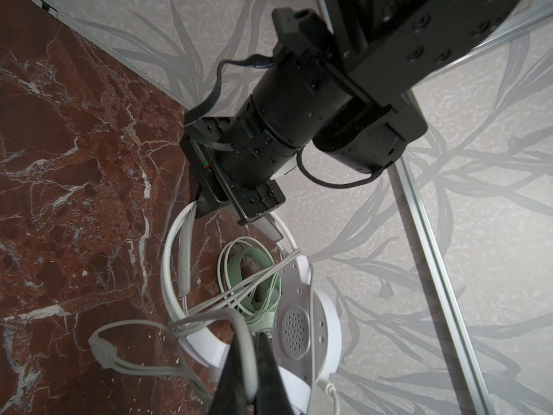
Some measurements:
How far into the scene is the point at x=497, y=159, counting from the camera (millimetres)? 604
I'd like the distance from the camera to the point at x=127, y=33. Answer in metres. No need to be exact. 0.43
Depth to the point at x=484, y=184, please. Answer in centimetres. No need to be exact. 61
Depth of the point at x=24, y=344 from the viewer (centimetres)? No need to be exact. 20
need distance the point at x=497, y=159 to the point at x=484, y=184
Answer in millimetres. 58
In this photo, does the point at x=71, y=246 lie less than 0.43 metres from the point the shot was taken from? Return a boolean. true
